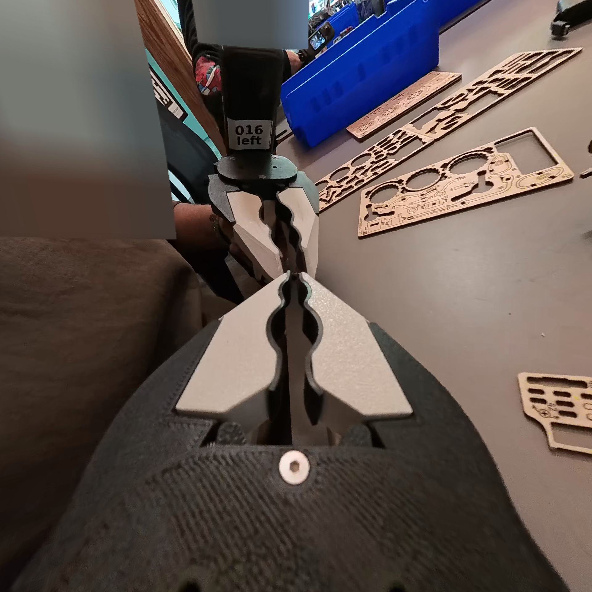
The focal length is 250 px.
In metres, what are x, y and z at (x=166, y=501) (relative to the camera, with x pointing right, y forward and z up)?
(-0.023, 0.045, -0.037)

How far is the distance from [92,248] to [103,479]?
0.667 feet

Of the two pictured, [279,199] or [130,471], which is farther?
[279,199]

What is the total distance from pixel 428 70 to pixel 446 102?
0.174m

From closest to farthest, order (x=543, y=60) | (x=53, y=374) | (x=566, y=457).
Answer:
(x=566, y=457), (x=53, y=374), (x=543, y=60)

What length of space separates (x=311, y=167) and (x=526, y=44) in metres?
0.332

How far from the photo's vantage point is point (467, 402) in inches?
5.41

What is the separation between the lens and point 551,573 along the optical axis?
4.1 cm

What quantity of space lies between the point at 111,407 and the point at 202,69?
112.8 centimetres

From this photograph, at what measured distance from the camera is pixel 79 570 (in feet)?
0.125

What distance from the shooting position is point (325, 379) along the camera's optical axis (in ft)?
0.238

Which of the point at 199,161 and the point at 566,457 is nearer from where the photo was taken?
the point at 566,457

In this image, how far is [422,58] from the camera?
440 mm

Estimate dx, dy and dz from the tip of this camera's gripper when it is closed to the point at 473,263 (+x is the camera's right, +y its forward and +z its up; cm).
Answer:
(13.3, 3.4, 1.0)

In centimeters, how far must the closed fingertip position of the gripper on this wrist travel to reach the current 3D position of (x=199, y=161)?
139.9

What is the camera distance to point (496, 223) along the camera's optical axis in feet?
0.646

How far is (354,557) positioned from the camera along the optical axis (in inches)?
1.56

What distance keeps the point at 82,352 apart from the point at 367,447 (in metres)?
0.169

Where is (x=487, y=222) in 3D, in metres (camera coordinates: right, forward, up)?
(0.156, 0.202, 0.060)

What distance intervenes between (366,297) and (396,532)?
18.5 cm

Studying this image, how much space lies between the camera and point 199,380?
72 millimetres

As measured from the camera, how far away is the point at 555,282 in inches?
5.98

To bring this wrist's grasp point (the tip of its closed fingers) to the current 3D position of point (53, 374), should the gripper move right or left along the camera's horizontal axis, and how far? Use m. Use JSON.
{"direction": "left", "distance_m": 0.129}

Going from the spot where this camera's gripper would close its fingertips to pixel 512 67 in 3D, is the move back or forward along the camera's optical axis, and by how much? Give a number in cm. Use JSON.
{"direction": "forward", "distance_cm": 16.7}

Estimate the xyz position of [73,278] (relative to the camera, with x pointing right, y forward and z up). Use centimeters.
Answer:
(-15.3, 17.1, 1.2)

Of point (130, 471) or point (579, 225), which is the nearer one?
point (130, 471)

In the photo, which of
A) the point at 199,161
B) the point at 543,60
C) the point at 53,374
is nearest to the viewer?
the point at 53,374
